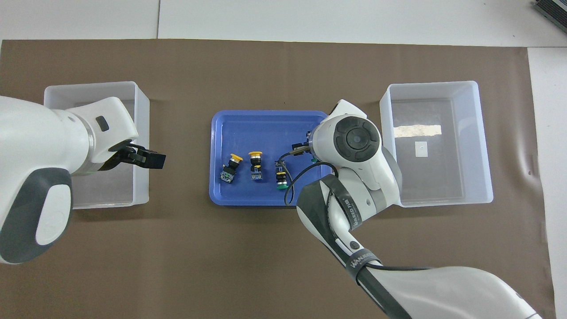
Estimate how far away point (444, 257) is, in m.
0.849
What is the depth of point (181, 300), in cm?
82.3
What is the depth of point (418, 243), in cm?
85.3
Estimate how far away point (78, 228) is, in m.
0.843
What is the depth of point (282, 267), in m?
0.844
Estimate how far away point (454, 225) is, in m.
0.857
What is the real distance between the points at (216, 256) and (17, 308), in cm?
54.1
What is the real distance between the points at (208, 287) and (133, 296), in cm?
20.0
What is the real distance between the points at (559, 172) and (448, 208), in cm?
35.2
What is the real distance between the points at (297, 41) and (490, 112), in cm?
61.3
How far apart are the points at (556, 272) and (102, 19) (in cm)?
152.3
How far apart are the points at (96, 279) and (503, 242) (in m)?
1.128
